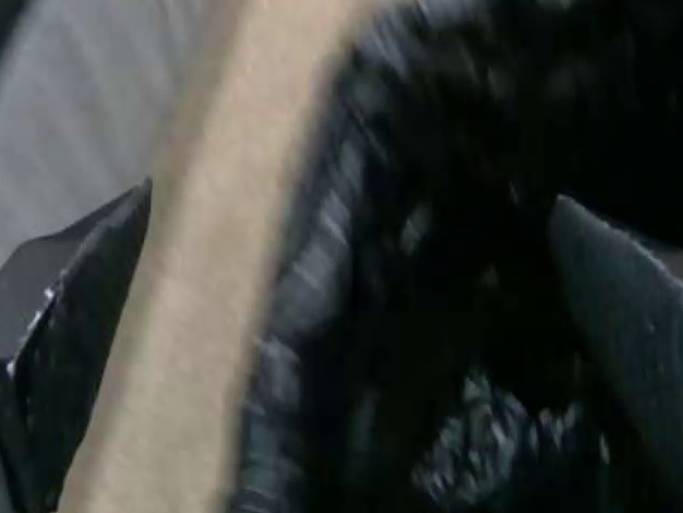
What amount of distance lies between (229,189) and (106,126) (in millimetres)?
120

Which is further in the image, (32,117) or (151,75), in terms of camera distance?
(151,75)

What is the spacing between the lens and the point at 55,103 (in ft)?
1.15

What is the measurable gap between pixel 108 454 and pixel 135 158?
7.56 inches

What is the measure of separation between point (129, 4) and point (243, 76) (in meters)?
0.14

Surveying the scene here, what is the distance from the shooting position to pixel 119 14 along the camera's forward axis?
0.40 meters

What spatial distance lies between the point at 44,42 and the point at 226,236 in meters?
0.20

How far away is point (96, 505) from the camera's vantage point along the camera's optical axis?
1.377 feet

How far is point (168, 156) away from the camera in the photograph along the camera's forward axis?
51.1 cm

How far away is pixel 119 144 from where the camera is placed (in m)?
0.44

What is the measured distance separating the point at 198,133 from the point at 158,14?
9.5 cm

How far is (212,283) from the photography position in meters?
0.47

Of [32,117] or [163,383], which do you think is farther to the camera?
[163,383]

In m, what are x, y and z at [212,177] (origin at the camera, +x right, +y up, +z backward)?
(-0.124, 0.057, -0.499)

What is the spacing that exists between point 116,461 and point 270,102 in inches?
11.05

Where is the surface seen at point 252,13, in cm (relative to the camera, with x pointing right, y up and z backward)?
(-9.6, 19.7, -55.7)

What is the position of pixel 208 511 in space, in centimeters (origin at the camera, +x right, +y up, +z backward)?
(-10.2, -14.6, -41.0)

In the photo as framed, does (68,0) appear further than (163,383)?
No

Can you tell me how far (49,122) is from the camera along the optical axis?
1.148 ft

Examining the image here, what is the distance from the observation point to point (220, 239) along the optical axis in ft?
1.57

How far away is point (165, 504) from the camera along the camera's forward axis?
41.4cm
